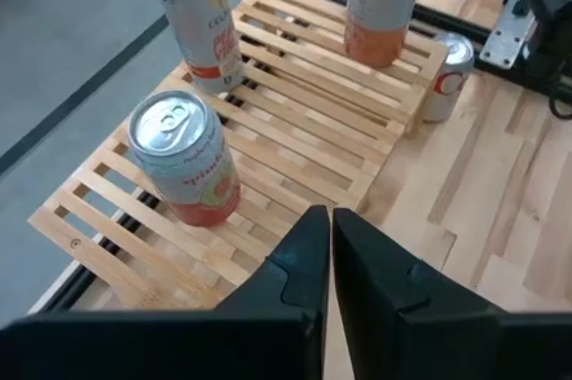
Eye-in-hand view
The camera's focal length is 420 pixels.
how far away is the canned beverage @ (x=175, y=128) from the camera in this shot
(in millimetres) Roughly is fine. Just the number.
281
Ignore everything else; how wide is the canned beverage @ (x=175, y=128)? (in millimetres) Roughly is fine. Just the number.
55
